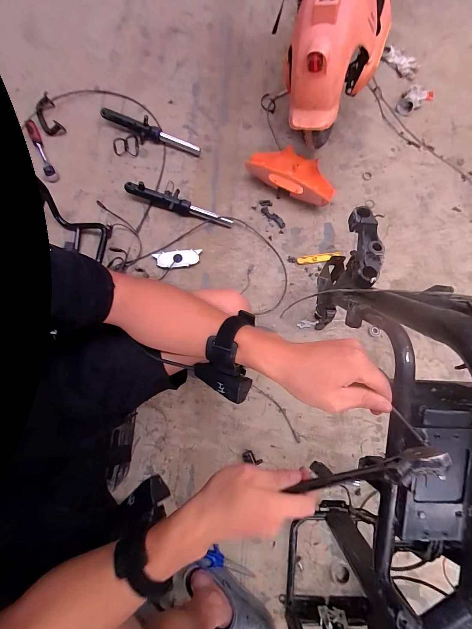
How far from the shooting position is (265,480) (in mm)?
303

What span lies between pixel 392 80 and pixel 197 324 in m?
1.45

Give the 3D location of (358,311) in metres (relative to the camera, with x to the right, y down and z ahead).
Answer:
(0.168, -0.004, 0.384)

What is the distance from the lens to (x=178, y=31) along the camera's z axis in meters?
1.14

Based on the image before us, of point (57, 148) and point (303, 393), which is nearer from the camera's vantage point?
point (303, 393)

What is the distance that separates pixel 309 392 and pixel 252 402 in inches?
21.92

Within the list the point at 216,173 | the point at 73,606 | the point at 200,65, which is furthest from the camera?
the point at 200,65

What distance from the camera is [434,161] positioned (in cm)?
104.4

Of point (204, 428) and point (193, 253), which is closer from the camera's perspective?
point (204, 428)

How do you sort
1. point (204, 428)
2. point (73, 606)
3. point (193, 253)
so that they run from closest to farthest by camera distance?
point (73, 606) < point (204, 428) < point (193, 253)

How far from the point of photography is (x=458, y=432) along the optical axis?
0.29 m

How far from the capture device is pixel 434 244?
94.6 cm

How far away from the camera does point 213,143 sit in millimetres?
1020

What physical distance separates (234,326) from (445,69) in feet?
5.27

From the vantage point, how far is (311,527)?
0.74 metres

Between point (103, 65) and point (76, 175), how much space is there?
49.2 centimetres

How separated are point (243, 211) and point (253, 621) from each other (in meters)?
1.10

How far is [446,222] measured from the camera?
970mm

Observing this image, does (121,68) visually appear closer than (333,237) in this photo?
No

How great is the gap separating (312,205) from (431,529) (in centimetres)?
89.0

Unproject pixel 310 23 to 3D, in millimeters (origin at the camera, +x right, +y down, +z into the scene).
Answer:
(180, -705, 682)

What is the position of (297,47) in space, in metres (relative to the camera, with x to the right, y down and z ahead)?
(0.159, -0.695, 0.731)

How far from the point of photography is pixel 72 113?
0.97 m
